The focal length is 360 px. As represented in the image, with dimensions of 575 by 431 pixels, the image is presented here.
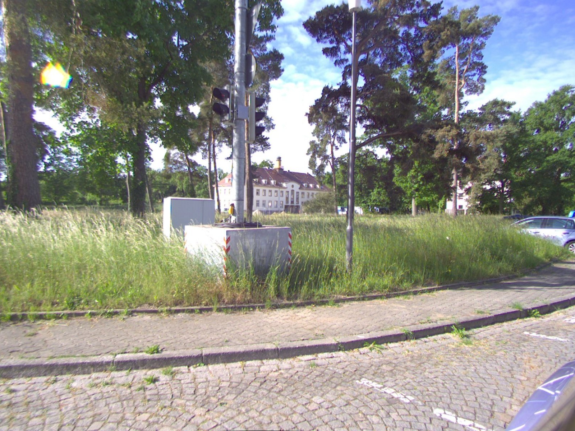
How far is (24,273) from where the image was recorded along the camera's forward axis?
196 inches

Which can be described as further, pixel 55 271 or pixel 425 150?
pixel 425 150

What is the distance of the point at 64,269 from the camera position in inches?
208

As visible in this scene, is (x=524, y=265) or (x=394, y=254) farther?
(x=524, y=265)

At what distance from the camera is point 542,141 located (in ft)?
242

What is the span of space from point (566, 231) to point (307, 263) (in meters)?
12.6

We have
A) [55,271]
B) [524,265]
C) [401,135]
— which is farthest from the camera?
[401,135]

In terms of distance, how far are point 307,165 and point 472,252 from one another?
6328 centimetres

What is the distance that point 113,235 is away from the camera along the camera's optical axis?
253 inches

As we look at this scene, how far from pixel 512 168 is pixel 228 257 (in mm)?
81903

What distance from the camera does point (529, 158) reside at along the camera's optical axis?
71.3 meters

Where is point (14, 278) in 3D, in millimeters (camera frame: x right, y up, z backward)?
(-3942, -874, -4905)

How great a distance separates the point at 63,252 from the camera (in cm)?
563

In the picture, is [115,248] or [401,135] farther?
[401,135]

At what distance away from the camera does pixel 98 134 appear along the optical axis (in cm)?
1653

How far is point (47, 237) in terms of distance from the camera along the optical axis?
6.43 m

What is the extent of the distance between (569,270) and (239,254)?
29.1ft

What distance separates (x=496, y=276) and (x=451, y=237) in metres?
1.62

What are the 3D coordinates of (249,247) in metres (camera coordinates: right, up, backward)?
(-0.63, -0.50, -5.74)

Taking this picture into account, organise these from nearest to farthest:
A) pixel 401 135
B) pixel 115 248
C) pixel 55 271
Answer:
pixel 55 271
pixel 115 248
pixel 401 135

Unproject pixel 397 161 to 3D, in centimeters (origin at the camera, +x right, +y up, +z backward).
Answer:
(658, 314, -2197)

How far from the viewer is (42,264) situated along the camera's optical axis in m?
5.41

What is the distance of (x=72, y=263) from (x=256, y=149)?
180 ft
